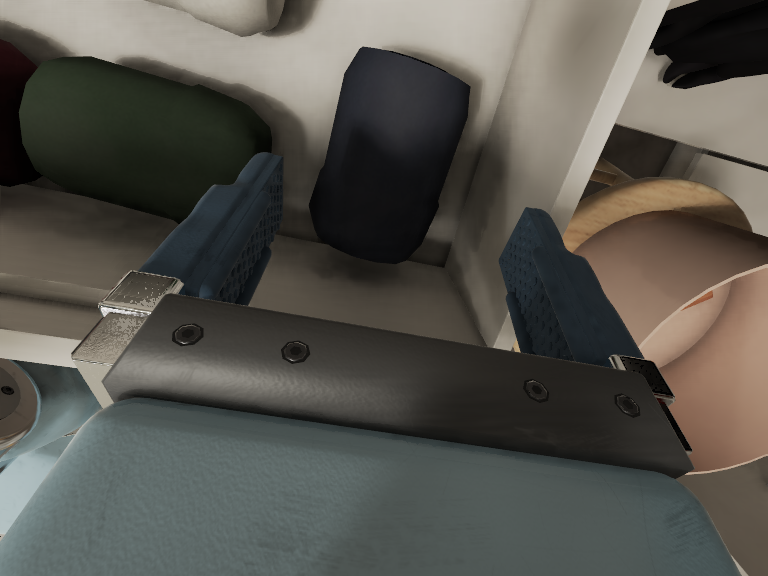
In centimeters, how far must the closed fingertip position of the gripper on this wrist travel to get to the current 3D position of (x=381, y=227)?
7.4

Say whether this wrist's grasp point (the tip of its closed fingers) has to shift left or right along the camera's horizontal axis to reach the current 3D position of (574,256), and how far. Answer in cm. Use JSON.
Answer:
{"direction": "right", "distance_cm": 5.7}

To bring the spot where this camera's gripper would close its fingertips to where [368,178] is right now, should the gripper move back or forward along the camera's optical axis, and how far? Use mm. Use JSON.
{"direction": "forward", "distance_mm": 61}

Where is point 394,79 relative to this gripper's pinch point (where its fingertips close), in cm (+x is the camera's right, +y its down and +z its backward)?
(-0.1, -7.7, -4.0)

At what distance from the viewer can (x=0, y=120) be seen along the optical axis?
199 mm

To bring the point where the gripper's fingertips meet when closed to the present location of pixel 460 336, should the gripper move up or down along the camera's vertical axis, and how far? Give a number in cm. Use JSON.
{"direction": "down", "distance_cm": 5.9}

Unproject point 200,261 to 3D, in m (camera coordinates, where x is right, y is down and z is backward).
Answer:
(-0.044, -0.006, -0.088)

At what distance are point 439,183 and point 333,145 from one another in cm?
6.8

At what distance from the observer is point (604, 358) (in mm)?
90

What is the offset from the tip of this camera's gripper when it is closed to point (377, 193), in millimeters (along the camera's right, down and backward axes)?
(-11, -24, -64)

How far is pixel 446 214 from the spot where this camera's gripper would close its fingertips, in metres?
0.151

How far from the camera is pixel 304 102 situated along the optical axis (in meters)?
0.252

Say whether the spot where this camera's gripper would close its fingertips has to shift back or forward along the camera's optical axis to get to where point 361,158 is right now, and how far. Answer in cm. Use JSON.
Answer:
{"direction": "forward", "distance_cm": 5.7}

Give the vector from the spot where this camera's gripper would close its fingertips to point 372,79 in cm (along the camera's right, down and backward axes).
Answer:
(-1.3, -7.8, -4.1)

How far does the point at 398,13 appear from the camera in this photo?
0.233m

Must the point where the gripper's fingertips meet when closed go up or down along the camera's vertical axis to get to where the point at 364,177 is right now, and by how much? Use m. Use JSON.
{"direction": "up", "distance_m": 0.033}

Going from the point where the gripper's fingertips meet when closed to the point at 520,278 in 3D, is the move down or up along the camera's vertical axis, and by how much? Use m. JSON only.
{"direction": "down", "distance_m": 0.027}

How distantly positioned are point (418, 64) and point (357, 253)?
0.354 feet

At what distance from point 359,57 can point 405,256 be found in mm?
117

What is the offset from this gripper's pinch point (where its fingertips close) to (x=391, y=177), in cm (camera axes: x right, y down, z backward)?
(-0.2, -3.3, -6.1)
